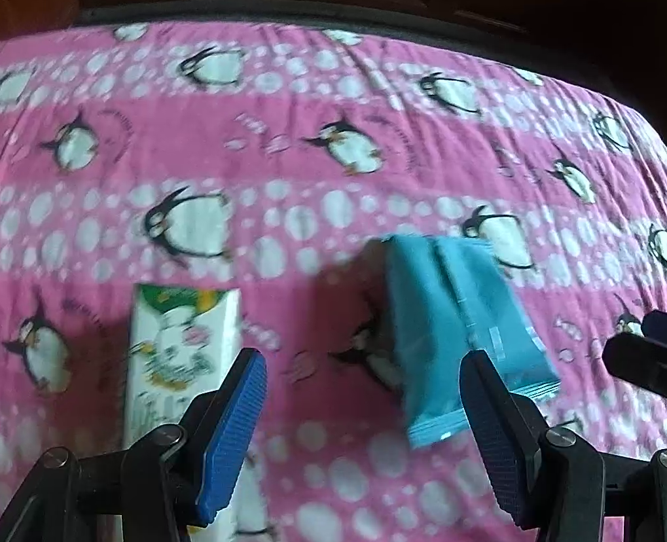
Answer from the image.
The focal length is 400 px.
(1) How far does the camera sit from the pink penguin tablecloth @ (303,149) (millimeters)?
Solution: Maybe 252 millimeters.
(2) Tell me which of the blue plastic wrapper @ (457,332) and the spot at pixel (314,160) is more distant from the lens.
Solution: I'd go with the spot at pixel (314,160).
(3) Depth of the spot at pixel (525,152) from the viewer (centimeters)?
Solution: 28.6 centimeters from the camera.
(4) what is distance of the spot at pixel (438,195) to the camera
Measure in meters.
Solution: It's roughly 0.254 meters from the lens.
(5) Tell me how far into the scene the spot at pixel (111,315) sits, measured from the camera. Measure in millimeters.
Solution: Close to 192 millimeters.
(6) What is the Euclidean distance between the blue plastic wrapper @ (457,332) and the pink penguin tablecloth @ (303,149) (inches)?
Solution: roughly 6.0 inches
